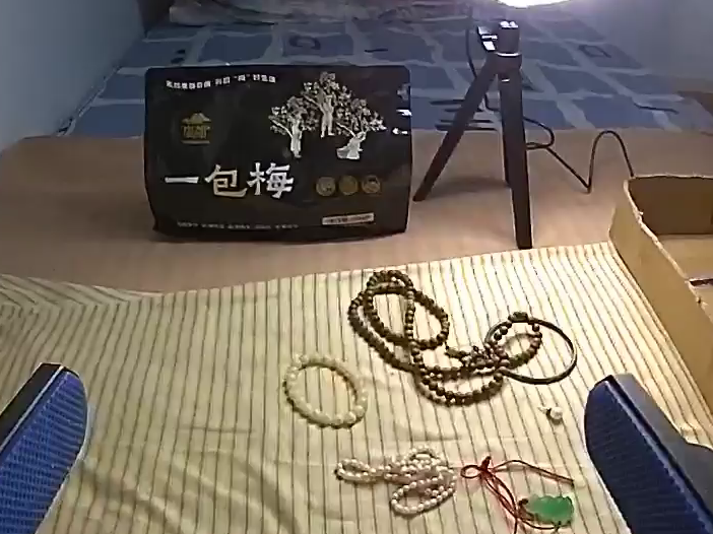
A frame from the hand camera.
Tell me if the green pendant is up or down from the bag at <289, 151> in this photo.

down

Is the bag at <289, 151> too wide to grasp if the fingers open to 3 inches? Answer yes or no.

yes

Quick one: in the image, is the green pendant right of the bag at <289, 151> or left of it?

right

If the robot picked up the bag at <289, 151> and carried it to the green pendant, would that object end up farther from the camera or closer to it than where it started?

closer

